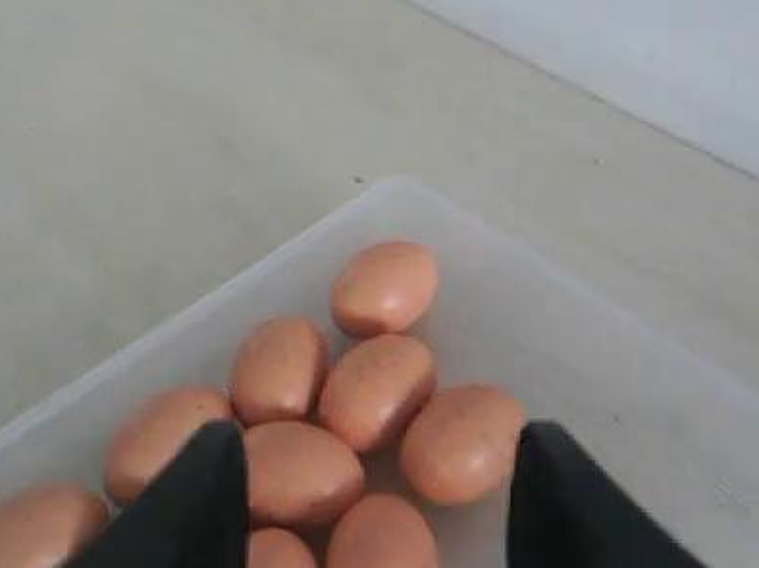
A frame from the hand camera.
Input: Test: one of the eggs width greater than 3.4 inches? Answer yes or no.
Output: No
Input: What would the eggs measure tip to tip?
Output: About 2 inches
Input: Where along the depth axis is the eggs, counting from the camera?
Output: About 15 inches
